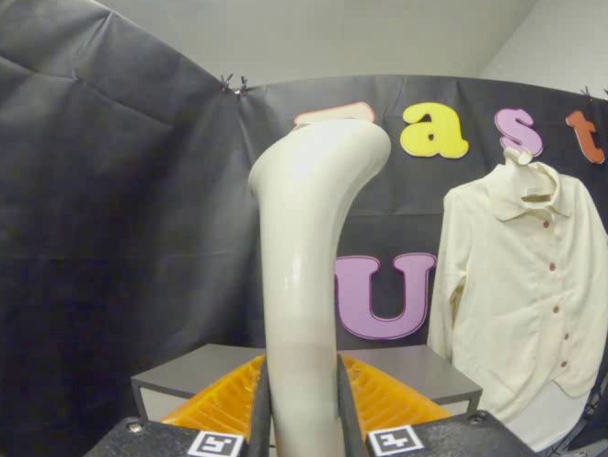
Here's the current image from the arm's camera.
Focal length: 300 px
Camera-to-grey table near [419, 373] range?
40.7 centimetres.
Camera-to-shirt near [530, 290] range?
43.7 centimetres.
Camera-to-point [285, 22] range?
164.0 centimetres.
